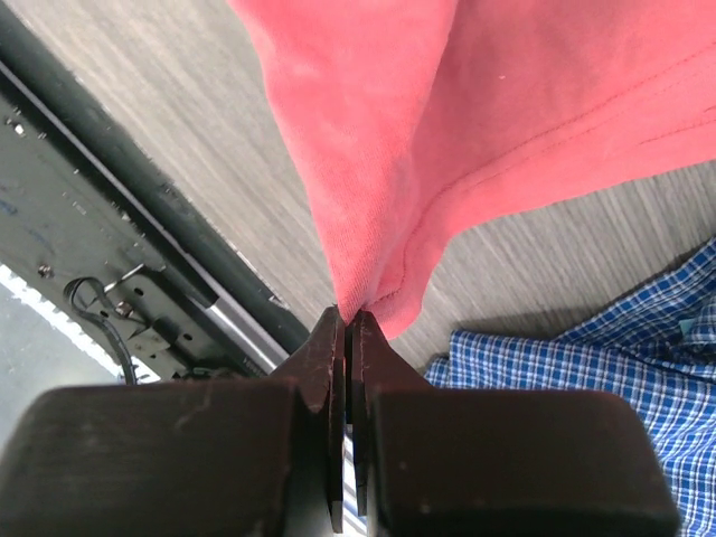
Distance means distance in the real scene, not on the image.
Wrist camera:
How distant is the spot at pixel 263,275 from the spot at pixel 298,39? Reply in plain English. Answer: As the crow flies, the spot at pixel 298,39 to the spot at pixel 263,275 is 128 mm.
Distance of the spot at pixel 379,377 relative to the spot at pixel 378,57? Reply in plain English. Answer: In the real scene, the spot at pixel 378,57 and the spot at pixel 379,377 are separated by 112 mm, point to point.
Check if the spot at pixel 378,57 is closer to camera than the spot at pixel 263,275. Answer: Yes
